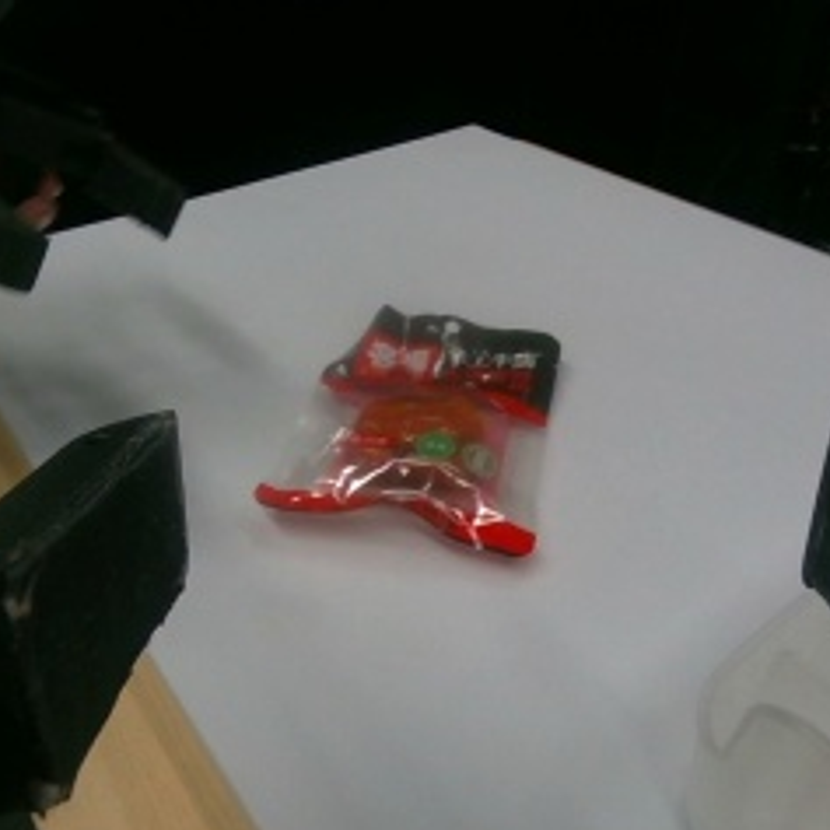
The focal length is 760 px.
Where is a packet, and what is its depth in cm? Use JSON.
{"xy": [429, 418], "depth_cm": 34.1}
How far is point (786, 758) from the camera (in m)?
0.162
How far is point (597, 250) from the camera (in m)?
0.532
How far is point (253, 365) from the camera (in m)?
0.420
